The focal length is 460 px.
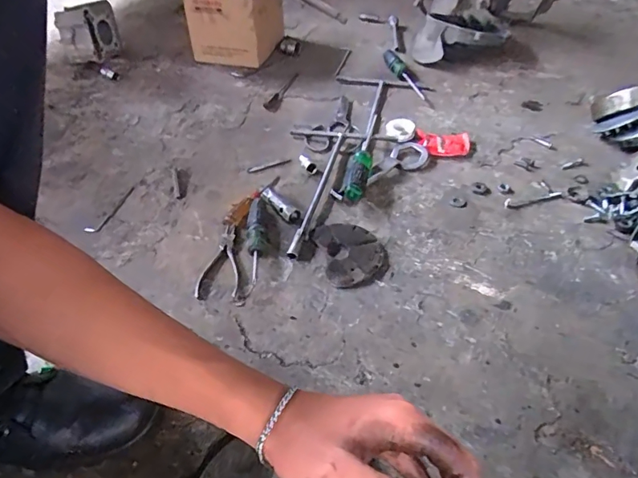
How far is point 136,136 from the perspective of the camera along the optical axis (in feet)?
2.779

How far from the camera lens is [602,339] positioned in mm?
537

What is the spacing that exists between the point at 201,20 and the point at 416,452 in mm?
964

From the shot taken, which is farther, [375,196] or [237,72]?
[237,72]

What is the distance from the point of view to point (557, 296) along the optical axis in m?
0.578

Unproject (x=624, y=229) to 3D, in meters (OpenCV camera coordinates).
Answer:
(0.428, -0.013, 0.650)

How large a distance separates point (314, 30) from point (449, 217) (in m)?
0.751

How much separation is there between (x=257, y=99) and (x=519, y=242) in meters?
0.582

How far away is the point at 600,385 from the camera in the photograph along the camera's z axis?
50.2cm

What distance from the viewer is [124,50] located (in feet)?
3.487

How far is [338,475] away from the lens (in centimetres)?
23.0

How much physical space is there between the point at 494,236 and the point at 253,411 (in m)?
0.486

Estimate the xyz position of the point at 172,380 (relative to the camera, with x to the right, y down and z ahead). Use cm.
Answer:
(-9.0, 8.8, 28.1)

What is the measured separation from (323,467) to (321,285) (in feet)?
1.208

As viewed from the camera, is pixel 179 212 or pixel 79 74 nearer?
pixel 179 212

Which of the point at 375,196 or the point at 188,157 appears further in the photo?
the point at 188,157

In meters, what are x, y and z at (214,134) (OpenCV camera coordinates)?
(-0.192, -0.192, 0.844)

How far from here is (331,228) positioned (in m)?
0.676

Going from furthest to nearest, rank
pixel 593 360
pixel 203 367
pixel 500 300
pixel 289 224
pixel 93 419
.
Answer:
pixel 289 224 → pixel 500 300 → pixel 593 360 → pixel 93 419 → pixel 203 367

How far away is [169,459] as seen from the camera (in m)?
0.453

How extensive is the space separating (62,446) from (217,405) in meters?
0.229

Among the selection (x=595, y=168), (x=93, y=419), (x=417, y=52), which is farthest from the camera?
(x=417, y=52)

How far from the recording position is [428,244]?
2.138 feet
